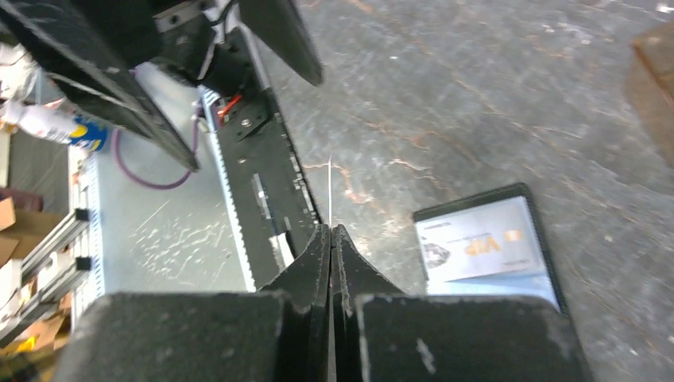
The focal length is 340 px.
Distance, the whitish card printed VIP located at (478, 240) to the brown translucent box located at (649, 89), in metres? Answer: About 0.171 m
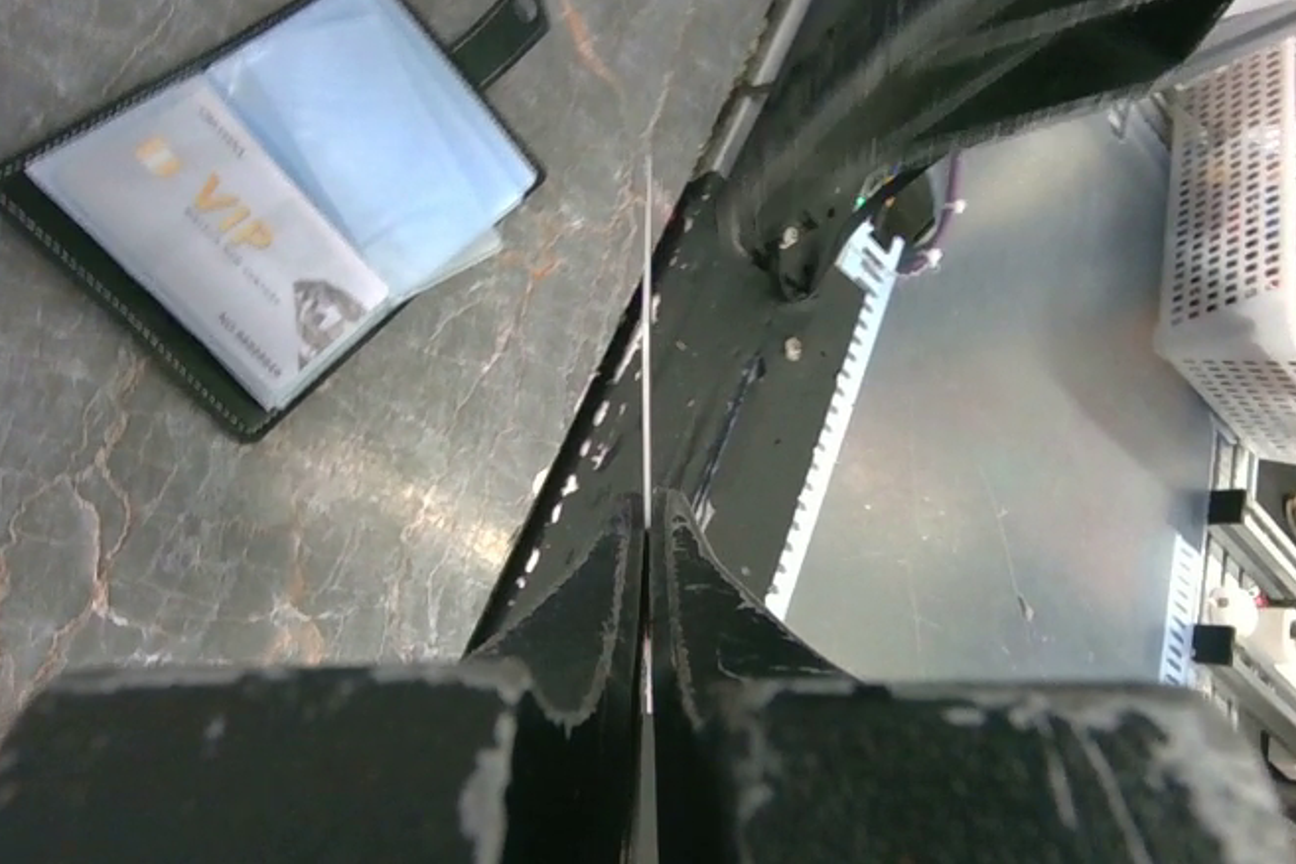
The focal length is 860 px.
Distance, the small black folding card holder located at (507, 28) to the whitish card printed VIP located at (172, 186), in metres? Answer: About 0.154 m
